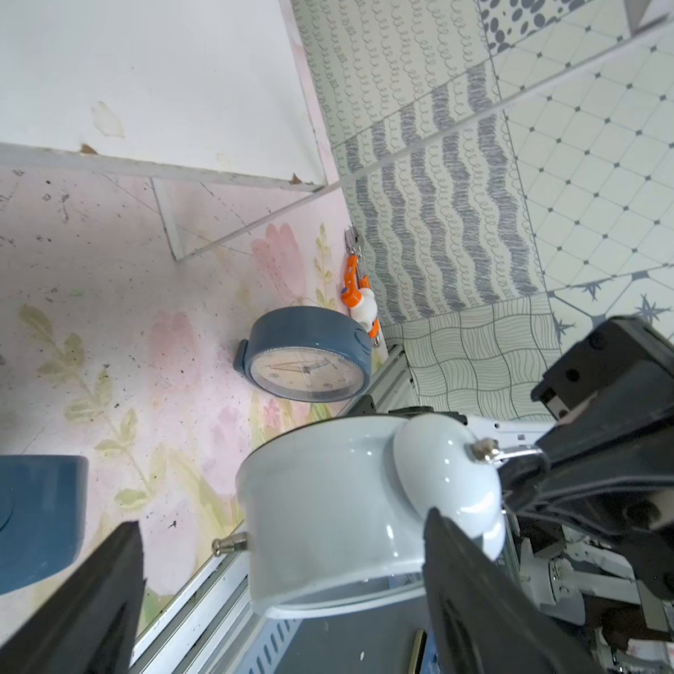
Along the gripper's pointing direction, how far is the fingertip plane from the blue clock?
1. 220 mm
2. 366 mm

1

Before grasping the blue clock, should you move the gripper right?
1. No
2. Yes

2

